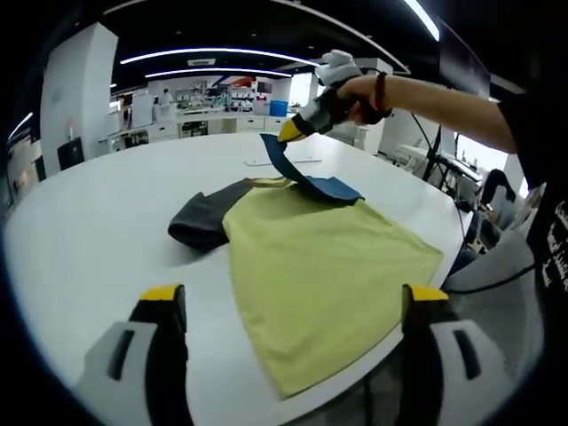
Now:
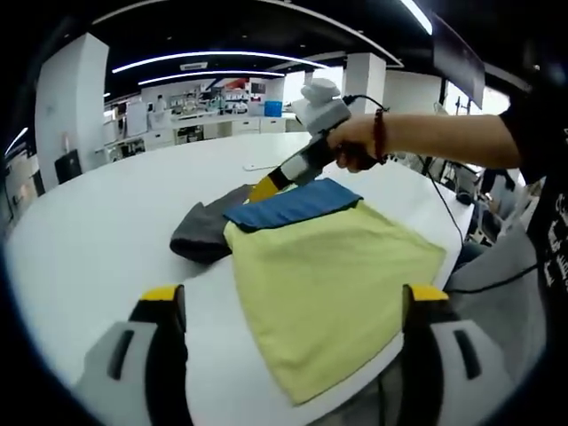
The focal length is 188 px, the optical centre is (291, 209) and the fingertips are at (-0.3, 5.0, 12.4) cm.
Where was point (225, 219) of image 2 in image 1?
[225, 209]
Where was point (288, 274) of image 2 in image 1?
[284, 266]
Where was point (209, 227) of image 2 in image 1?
[208, 215]
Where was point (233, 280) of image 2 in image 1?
[229, 268]
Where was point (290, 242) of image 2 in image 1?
[288, 235]
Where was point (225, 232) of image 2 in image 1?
[224, 222]
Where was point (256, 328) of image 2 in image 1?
[247, 317]
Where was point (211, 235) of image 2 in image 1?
[210, 223]
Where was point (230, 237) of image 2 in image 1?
[228, 226]
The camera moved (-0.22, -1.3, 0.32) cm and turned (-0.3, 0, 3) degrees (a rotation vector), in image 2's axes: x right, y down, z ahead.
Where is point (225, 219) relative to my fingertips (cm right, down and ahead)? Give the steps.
Match in image 1: (225, 209)
Lens distortion: small
With the camera's turn undone = (225, 209) rotated by (0.3, 0, -3) degrees = (225, 211)
Shift in y = 211 - 219 = -8 px, too small to triangulate
Estimated depth ~ 34.1 cm
Right of the camera ~ -12.5 cm
Down from the camera ~ 2.0 cm
From the fingertips = (right, down, depth) - fingertips = (-12.5, 2.0, 34.1) - (-0.3, 5.0, 12.4) = (-12.2, -3.0, 21.7) cm
If I closed now, would that point be between the fingertips? no
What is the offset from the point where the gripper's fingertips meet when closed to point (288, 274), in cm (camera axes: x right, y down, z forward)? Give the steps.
Match in image 1: (284, 266)
Lens distortion: small
With the camera's turn undone = (284, 266) rotated by (0.3, 0, -3) degrees = (287, 265)
Shift in y = 265 - 274 = -9 px, too small to triangulate
Estimated depth ~ 25.3 cm
Right of the camera ~ -0.4 cm
Down from the camera ~ 9.2 cm
From the fingertips = (right, down, depth) - fingertips = (-0.4, 9.2, 25.3) - (-0.3, 5.0, 12.4) = (-0.1, 4.2, 12.9) cm
If I closed now, would that point be between the fingertips? no
